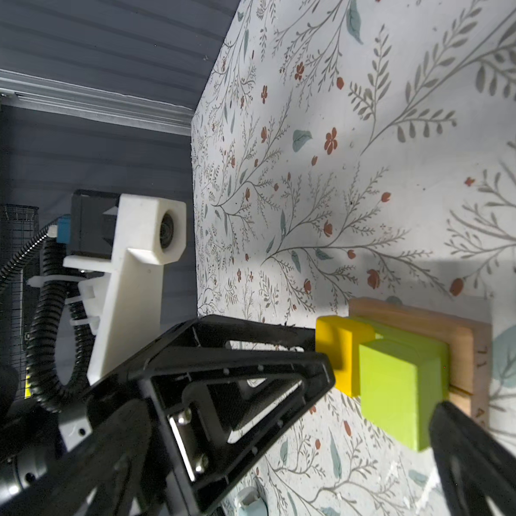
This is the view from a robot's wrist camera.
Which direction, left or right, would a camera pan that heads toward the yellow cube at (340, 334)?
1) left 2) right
2

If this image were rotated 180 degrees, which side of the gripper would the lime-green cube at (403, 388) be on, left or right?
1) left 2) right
1

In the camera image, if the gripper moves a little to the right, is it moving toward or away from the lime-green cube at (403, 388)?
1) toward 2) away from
1

